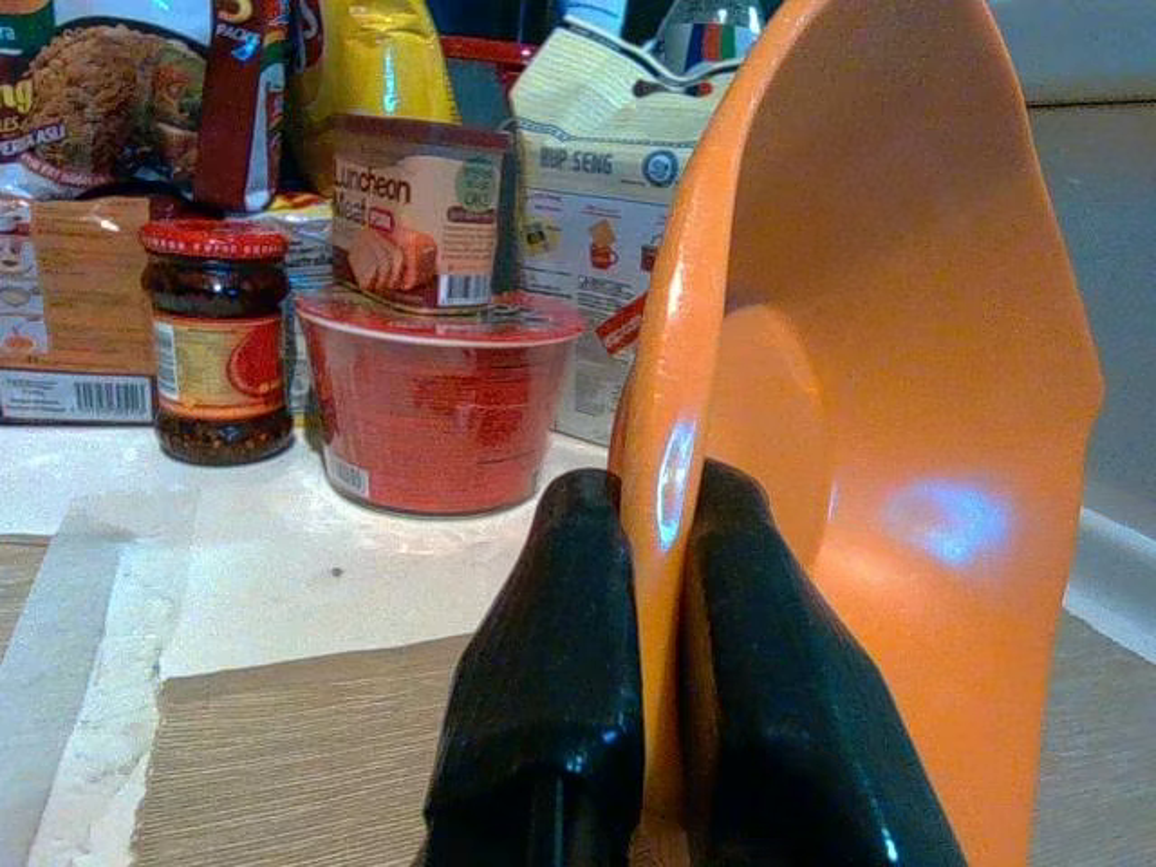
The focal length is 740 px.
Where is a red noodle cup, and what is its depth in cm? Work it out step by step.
Location: (439, 405)
Edge pixels: (318, 401), (555, 406)
Size in the image = sqrt((555 - 318)^2 + (406 - 401)^2) = 237 px
Physical size: about 10.2 cm
Distance = focal length * physical size / size in the image = 740 * 10.2 / 237 = 31.8 cm
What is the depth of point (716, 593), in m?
0.067
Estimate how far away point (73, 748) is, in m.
0.182
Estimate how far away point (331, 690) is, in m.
0.211
